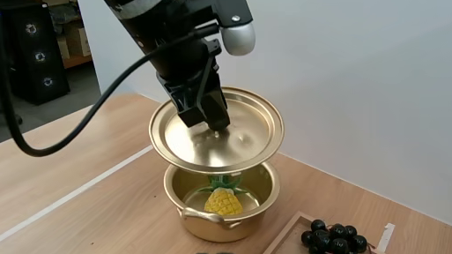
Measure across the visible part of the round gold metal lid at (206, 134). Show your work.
True size: about 16.6 cm
Edge pixels: (155, 147), (280, 117)
Size in pixels = sqrt((280 - 155)^2 + (147 - 117)^2) = 129 px
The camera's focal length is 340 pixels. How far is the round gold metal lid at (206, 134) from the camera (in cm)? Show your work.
Distance = focal length * true size / size in pixels = 340 * 16.6 / 129 = 43.8 cm
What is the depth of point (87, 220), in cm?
50.5
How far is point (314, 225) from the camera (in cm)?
47.7
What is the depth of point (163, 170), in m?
0.610
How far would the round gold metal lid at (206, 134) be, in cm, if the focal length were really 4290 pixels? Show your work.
Distance = focal length * true size / size in pixels = 4290 * 16.6 / 129 = 552.0 cm
